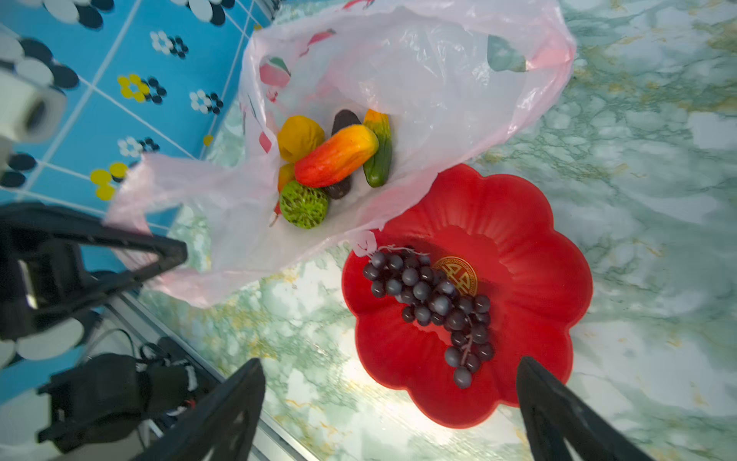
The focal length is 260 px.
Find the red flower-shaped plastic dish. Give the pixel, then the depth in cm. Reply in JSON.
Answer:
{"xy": [537, 255], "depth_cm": 27.0}

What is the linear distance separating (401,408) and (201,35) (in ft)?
2.565

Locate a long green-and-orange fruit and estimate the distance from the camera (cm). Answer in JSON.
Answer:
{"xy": [378, 155], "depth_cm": 36.8}

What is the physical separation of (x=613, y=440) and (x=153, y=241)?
254 mm

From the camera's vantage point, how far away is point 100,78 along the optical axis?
0.461 metres

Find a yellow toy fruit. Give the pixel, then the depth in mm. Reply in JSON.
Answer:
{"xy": [299, 137], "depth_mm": 360}

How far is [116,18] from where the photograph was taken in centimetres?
45.9

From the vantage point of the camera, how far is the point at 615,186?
294 millimetres

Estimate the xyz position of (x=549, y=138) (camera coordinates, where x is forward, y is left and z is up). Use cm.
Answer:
(33.5, -21.7, 10.6)

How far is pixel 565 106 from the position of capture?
339 mm

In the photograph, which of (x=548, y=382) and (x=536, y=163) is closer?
(x=548, y=382)

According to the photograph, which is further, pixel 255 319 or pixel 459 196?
pixel 255 319

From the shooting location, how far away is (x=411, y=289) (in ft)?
0.921

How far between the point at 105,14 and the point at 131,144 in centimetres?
20.2

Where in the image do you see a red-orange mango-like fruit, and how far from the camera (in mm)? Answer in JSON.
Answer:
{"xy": [337, 155], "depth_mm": 338}

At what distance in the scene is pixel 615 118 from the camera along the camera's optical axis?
315 mm

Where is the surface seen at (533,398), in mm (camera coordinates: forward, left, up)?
(83, -49, -52)

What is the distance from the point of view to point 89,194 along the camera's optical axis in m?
0.485

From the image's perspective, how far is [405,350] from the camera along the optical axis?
303 millimetres

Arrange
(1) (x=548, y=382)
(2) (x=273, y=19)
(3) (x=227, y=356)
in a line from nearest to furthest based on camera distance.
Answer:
(1) (x=548, y=382) < (3) (x=227, y=356) < (2) (x=273, y=19)

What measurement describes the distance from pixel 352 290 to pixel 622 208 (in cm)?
31.8

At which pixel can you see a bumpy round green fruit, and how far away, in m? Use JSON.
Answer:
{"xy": [303, 204], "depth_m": 0.368}
